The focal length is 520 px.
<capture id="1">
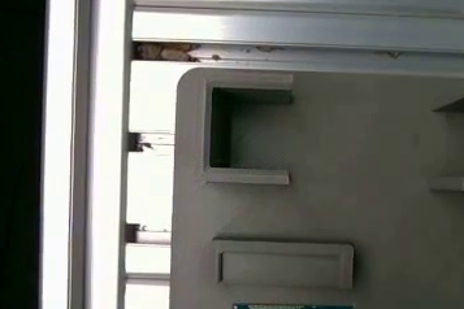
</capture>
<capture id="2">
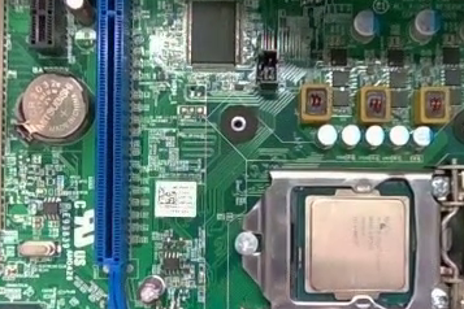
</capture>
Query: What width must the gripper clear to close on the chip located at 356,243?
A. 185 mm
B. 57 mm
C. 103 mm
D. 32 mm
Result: D.
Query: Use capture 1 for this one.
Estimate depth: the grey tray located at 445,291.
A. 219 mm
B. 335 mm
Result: A.
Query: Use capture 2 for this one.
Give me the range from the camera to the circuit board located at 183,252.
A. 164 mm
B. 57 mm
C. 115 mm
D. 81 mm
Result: A.
